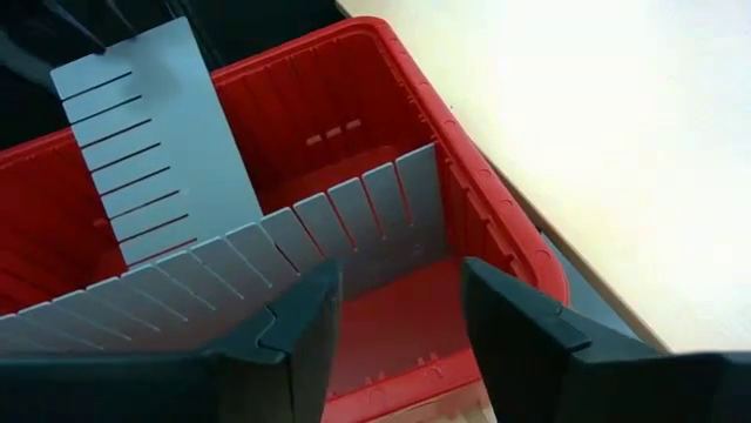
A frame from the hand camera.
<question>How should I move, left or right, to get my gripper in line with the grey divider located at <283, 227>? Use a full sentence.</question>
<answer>Horizontally, the grey divider located at <283, 227> is offset from the gripper to the left.</answer>
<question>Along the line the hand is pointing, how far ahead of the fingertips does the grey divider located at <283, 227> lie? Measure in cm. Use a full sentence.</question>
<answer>Only counting the approach direction, the grey divider located at <283, 227> is forward of the fingertip plane by 21.7 centimeters.</answer>
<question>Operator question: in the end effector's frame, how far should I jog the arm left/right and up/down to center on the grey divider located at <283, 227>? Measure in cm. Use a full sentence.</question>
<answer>The sideways and vertical offset from the gripper's axis to the grey divider located at <283, 227> is 8.6 centimeters to the left and 7.9 centimeters down.</answer>
